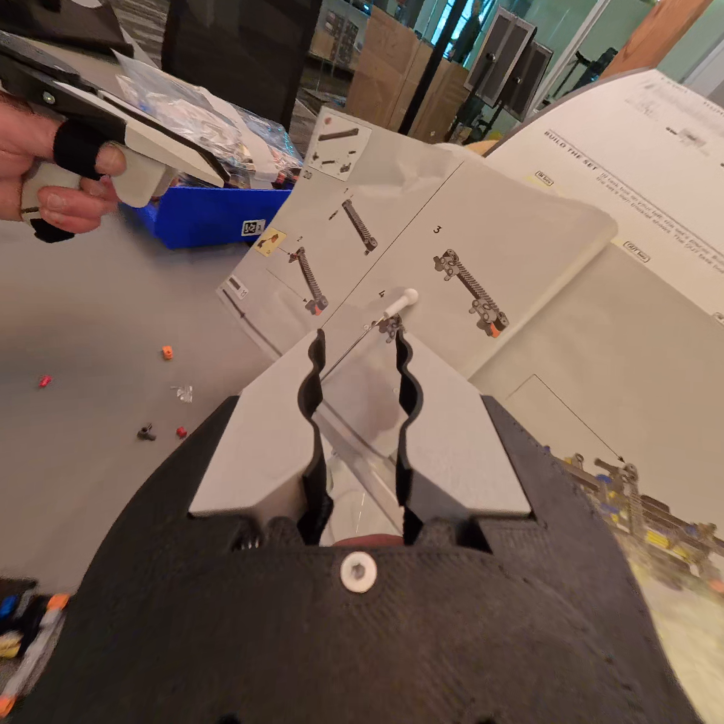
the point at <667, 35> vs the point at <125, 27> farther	The point at <125, 27>.
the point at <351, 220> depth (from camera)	22.9 cm.
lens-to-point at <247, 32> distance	98.2 cm.
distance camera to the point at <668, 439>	16.3 cm.
